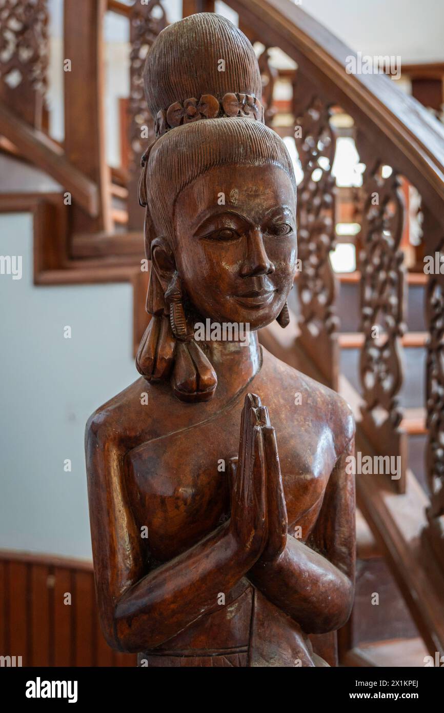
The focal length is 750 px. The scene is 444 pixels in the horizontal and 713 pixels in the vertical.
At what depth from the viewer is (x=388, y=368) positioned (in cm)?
210

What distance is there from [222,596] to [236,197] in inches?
24.2

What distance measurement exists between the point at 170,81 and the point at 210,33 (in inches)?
3.7

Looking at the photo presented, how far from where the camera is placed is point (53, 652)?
2.84 m

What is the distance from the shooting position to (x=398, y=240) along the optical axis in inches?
80.8

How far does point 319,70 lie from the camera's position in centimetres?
199

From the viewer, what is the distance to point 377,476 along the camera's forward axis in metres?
2.11

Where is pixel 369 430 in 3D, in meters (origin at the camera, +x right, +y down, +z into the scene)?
(0.42, 0.21, 2.14)

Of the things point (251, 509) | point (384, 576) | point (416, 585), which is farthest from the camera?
point (384, 576)

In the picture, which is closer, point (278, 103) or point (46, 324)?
point (46, 324)

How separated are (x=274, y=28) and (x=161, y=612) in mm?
1601

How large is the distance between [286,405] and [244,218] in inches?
12.9

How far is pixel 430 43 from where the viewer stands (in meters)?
4.80

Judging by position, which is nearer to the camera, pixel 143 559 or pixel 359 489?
pixel 143 559

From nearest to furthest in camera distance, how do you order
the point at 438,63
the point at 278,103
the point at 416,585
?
the point at 416,585
the point at 438,63
the point at 278,103

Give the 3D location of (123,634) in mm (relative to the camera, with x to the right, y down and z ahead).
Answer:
(-151, 429, 1152)

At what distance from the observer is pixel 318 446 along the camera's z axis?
1.25 m

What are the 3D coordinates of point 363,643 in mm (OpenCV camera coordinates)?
(415, 840, 2188)

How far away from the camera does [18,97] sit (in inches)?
114

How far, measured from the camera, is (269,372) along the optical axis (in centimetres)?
128

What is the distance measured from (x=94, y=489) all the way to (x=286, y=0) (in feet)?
5.03

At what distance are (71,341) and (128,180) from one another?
59 cm

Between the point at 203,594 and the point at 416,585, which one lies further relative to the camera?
the point at 416,585
